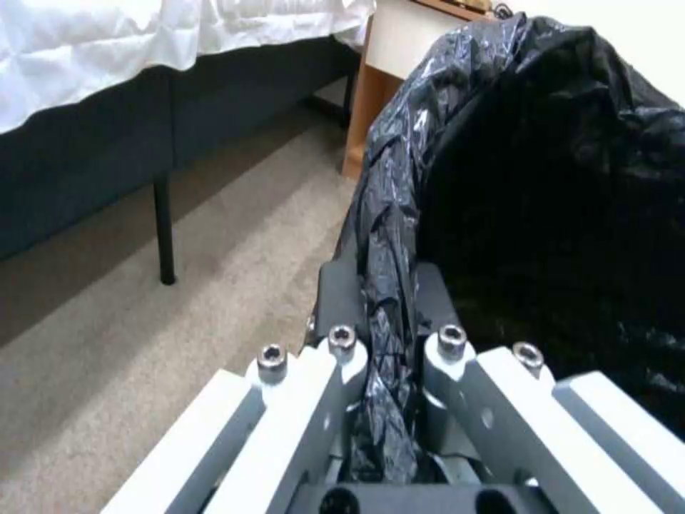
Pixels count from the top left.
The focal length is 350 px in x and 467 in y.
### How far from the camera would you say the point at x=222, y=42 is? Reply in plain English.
Approximately 50 centimeters.

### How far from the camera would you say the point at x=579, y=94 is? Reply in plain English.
Approximately 15 centimeters.

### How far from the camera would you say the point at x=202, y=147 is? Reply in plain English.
Approximately 61 centimeters.

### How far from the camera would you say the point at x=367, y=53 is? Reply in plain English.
Approximately 98 centimeters.

